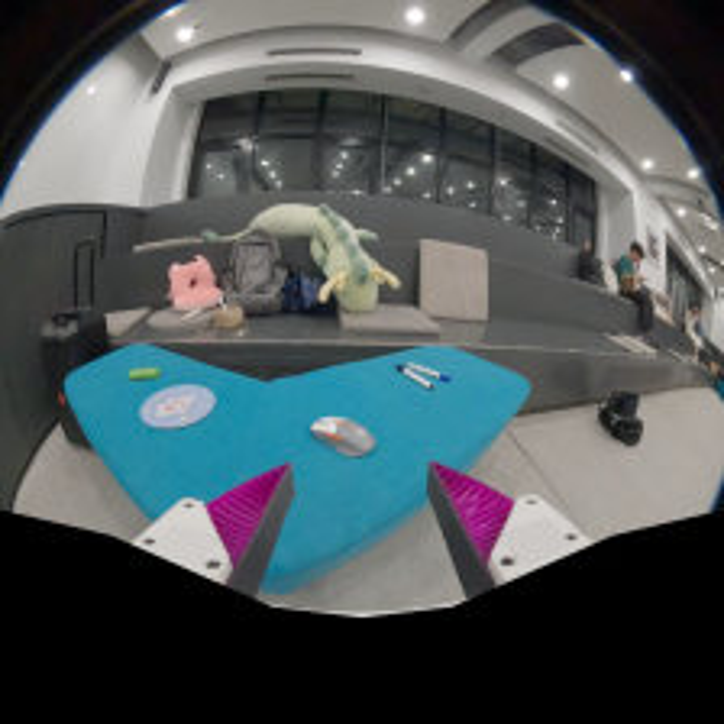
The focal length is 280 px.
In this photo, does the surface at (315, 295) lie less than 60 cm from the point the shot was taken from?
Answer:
No
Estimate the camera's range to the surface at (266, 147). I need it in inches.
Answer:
About 89.1 in.
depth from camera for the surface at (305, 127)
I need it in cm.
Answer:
It's about 225.0 cm away.
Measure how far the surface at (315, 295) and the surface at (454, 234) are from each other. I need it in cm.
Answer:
Roughly 143.7 cm.
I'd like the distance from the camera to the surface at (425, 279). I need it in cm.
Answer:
It's about 155.8 cm away.
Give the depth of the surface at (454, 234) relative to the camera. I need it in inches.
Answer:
82.8 in or so.
